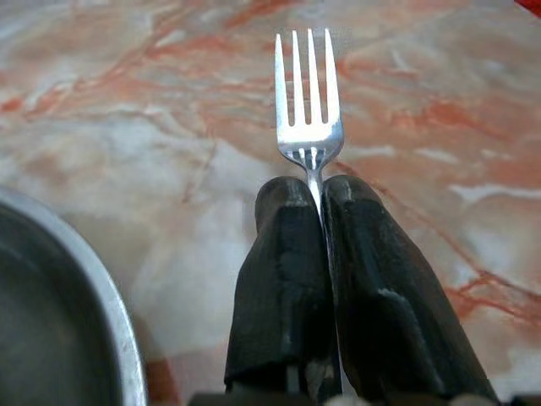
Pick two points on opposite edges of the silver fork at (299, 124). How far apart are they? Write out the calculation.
Actual span: about 2.5 cm
Opposite edges: (276, 126), (340, 122)
Span in the image = sqrt((340 - 276)^2 + (126 - 122)^2) = 64 px
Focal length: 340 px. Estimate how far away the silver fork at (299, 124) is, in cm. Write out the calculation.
Depth = focal length * actual span / span in the image = 340 * 2.5 / 64 = 13.3 cm
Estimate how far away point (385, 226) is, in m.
0.071
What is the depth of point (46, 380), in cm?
10.2
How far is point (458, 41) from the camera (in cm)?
29.4
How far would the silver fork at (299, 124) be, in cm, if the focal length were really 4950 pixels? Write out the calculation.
Depth = focal length * actual span / span in the image = 4950 * 2.5 / 64 = 193.4 cm
